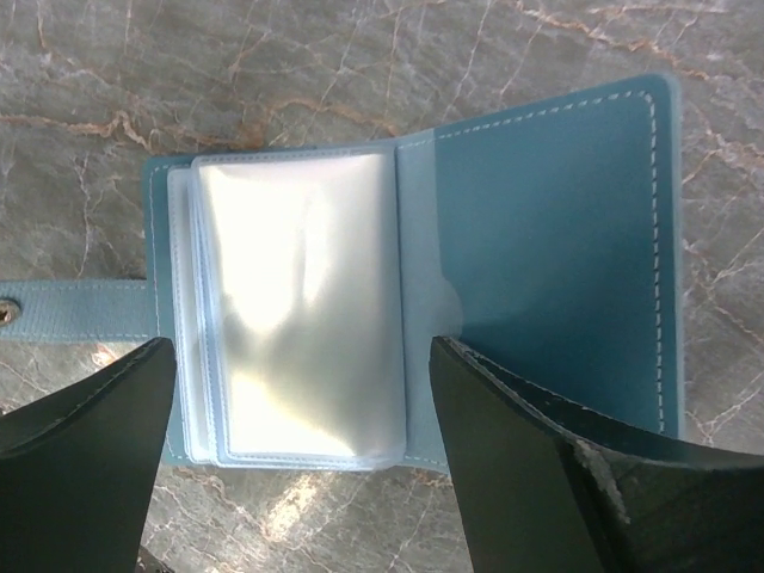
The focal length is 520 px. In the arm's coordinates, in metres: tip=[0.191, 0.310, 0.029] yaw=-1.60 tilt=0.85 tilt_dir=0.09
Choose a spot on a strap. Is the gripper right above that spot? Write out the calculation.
Strap: pixel (65, 310)
Where the gripper would land: (306, 343)
Offset right in the picture ≈ -0.075 m
Offset up in the picture ≈ 0.010 m
Picture right, in the arm's axes = (cos(yaw), sin(yaw)) = (cos(-1.60), sin(-1.60)) = (-0.029, -1.000)
Picture up, in the arm's axes = (-sin(yaw), cos(yaw)) = (1.000, -0.029)
Move = offset right · picture right + offset up · picture up = -0.075 · (-0.029, -1.000) + 0.010 · (1.000, -0.029) = (0.012, 0.075) m
Goal = tip + move = (0.191, 0.310) + (0.012, 0.075) = (0.203, 0.385) m
Distance to move = √(0.012² + 0.075²) = 0.076 m
Lined up (within 0.02 m)? 0.076 ≥ 0.02, so no
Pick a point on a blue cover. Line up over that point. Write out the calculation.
Blue cover: pixel (538, 184)
Where the gripper would land: (306, 343)
Offset right in the picture ≈ 0.060 m
Offset up in the picture ≈ 0.043 m
Picture right, in the arm's axes = (cos(yaw), sin(yaw)) = (cos(-1.60), sin(-1.60)) = (-0.029, -1.000)
Picture up, in the arm's axes = (-sin(yaw), cos(yaw)) = (1.000, -0.029)
Move = offset right · picture right + offset up · picture up = 0.060 · (-0.029, -1.000) + 0.043 · (1.000, -0.029) = (0.041, -0.061) m
Goal = tip + move = (0.191, 0.310) + (0.041, -0.061) = (0.232, 0.249) m
Distance to move = √(0.041² + (-0.061)²) = 0.073 m
Already lined up (within 0.02 m)? 0.073 ≥ 0.02, so no
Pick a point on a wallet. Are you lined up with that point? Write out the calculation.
Wallet: pixel (479, 229)
Where the gripper would land: (306, 343)
Offset right in the picture ≈ 0.048 m
Offset up in the picture ≈ 0.033 m
Picture right, in the arm's axes = (cos(yaw), sin(yaw)) = (cos(-1.60), sin(-1.60)) = (-0.029, -1.000)
Picture up, in the arm's axes = (-sin(yaw), cos(yaw)) = (1.000, -0.029)
Move = offset right · picture right + offset up · picture up = 0.048 · (-0.029, -1.000) + 0.033 · (1.000, -0.029) = (0.032, -0.049) m
Goal = tip + move = (0.191, 0.310) + (0.032, -0.049) = (0.223, 0.261) m
Distance to move = √(0.032² + (-0.049)²) = 0.059 m
Lined up (within 0.02 m)? 0.059 ≥ 0.02, so no
